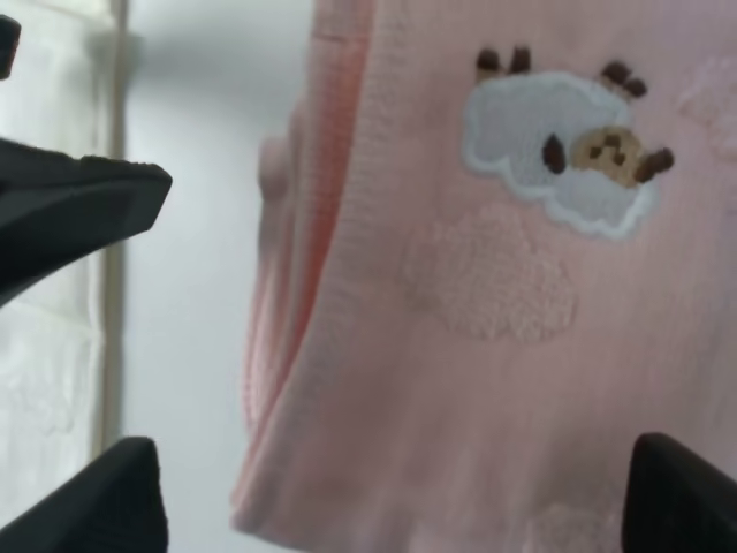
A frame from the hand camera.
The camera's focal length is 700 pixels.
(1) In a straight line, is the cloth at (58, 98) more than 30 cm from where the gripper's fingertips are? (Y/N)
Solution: N.
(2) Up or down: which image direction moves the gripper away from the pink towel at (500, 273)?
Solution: down
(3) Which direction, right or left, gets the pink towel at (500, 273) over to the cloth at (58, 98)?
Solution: left
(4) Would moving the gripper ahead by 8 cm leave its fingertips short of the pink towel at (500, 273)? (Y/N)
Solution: N.
